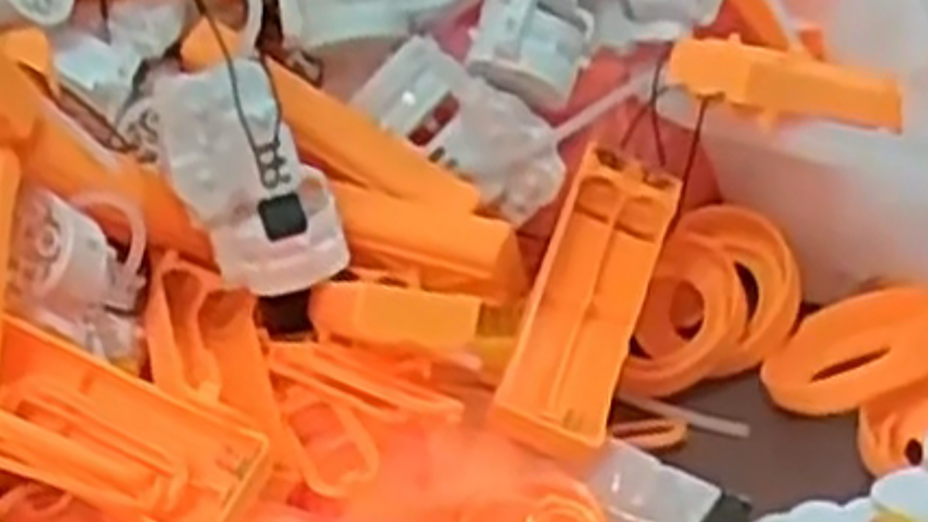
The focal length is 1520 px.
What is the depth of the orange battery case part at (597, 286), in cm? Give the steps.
Opposite edges: (640, 161), (537, 450)
Physical span ≈ 9.4 cm
Span in pixels = sqrt((640 - 537)^2 + (450 - 161)^2) = 307 px
Distance from the camera = focal length * physical span / span in pixels = 1520 * 9.4 / 307 = 46.5 cm
